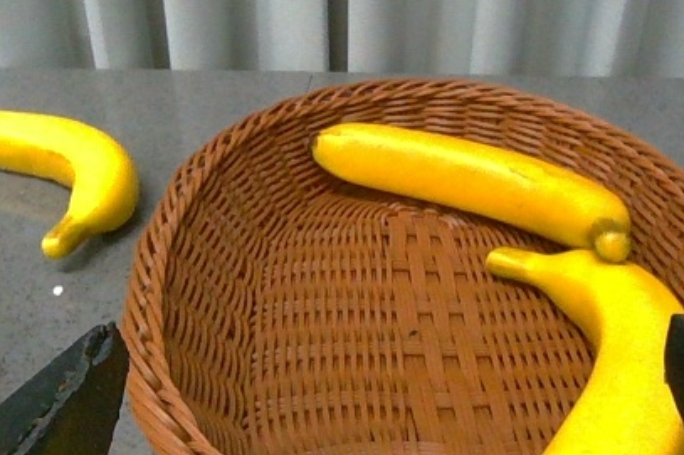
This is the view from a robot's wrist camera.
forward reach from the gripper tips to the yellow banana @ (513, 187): 9 inches
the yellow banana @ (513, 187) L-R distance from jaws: Right 4 inches
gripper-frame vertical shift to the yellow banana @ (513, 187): Down 4 inches
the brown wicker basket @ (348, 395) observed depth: 11 inches
